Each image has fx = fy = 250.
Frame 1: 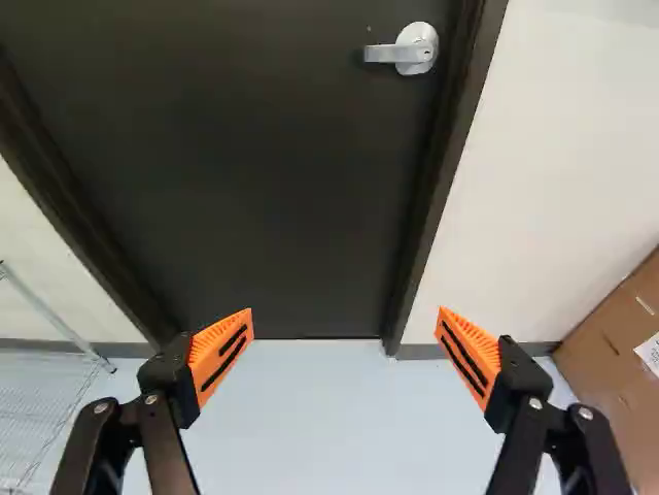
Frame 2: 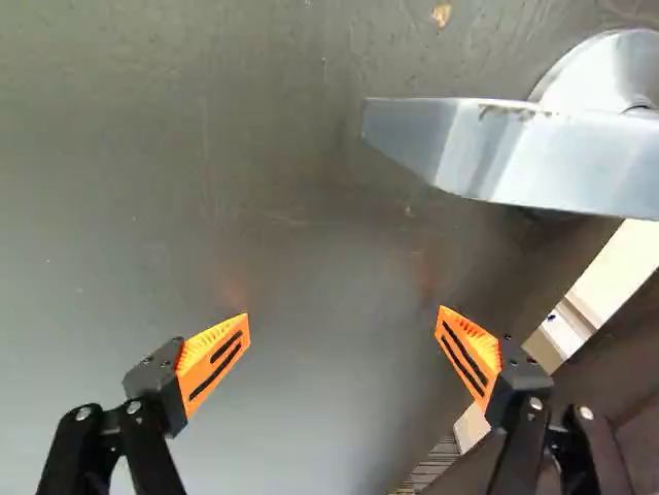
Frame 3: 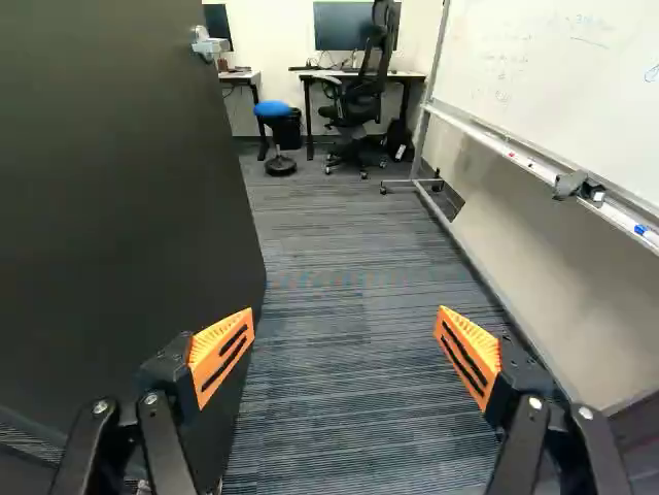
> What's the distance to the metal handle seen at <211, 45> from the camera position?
It's roughly 612 millimeters from the lens.
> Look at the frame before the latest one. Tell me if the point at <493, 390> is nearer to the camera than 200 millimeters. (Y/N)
Y
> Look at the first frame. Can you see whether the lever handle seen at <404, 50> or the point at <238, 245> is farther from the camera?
Looks like the point at <238, 245>.
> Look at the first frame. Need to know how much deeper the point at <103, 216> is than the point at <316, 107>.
171 millimeters behind.
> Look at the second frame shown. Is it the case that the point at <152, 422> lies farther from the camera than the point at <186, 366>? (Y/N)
N
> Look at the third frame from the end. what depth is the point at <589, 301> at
I'd say 867 millimeters.
